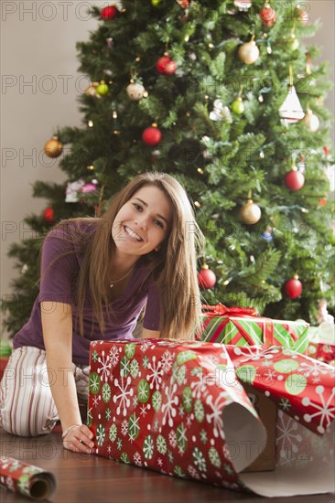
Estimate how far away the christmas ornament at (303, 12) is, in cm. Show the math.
Edge pixels: (298, 3), (305, 25)
Actual size ~ 9.0 cm
Size in the image = sqrt((305 - 298)**2 + (25 - 3)**2) = 23 px
Focal length ~ 730 px
Depth = focal length * actual size / size in the image = 730 * 9.0 / 23 = 285.7 cm
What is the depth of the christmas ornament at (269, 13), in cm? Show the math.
Edge pixels: (267, 0), (267, 26)
Actual size ~ 10.0 cm
Size in the image = 26 - 0 = 26 px
Depth = focal length * actual size / size in the image = 730 * 10.0 / 26 = 280.8 cm
